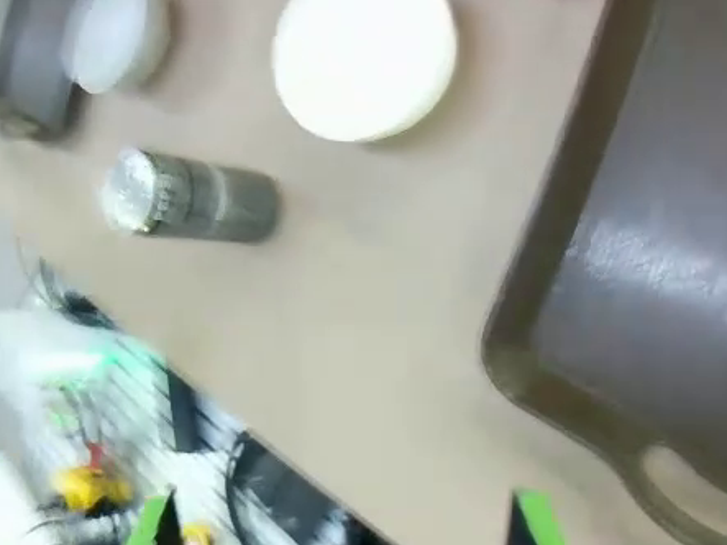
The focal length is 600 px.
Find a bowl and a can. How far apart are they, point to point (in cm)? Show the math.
Bowl: at (365, 43), depth ≈ 31.9 cm
Can: at (192, 199), depth ≈ 34.3 cm
Difference across the image ≈ 13.6 cm
Depth difference = 34.3 - 31.9 = 2.4 cm
Distance = √(difference across the image² + depth difference²) = √(13.6² + 2.4²) = 13.8 cm
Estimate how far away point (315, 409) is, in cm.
40.3
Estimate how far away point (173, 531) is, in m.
0.13
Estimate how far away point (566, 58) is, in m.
0.28
